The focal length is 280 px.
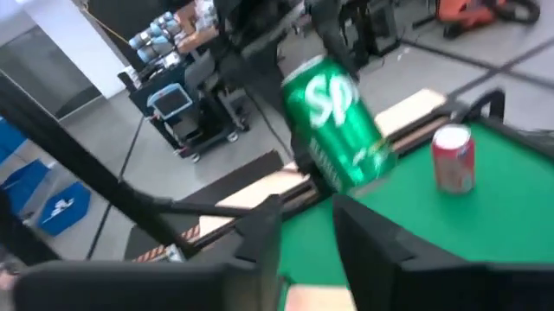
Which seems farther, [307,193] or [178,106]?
[178,106]

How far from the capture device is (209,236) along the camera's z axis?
703 mm

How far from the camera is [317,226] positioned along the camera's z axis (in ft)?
2.003

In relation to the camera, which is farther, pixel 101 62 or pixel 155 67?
pixel 101 62

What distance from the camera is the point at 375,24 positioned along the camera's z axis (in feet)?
8.907

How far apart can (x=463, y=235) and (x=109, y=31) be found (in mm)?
4384

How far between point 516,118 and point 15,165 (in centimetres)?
507.8

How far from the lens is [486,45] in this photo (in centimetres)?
220.0

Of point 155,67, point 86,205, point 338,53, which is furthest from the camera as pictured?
point 86,205

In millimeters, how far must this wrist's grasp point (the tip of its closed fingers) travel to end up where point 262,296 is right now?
50

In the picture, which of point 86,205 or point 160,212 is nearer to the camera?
point 160,212

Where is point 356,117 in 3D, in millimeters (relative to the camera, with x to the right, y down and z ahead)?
(69, -35, 246)

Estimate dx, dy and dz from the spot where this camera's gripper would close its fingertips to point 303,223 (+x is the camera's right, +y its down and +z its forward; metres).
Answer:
(0.048, 0.133, 0.525)

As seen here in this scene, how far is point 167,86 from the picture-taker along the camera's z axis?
2356 mm

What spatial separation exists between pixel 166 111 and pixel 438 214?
2.373 meters

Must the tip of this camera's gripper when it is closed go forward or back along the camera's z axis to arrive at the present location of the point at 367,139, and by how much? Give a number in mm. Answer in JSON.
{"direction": "forward", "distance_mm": 136}

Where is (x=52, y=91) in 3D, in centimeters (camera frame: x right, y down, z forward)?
(-400.7, -117.3, 488.9)

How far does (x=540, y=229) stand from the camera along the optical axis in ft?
1.403

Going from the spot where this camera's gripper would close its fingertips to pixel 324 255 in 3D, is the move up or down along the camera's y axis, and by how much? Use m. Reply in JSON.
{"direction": "down", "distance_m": 0.178}

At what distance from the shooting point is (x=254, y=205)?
0.740m

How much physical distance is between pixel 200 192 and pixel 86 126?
4156 millimetres

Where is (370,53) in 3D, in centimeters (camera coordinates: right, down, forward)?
(94.5, -105.9, 284.4)

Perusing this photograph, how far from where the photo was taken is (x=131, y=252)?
7.314ft

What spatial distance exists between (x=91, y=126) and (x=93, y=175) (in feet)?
19.199

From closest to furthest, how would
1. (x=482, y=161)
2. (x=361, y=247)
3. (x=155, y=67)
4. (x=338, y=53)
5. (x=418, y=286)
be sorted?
(x=418, y=286), (x=361, y=247), (x=338, y=53), (x=482, y=161), (x=155, y=67)

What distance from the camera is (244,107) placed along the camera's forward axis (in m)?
3.131

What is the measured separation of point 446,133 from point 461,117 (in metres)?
0.200
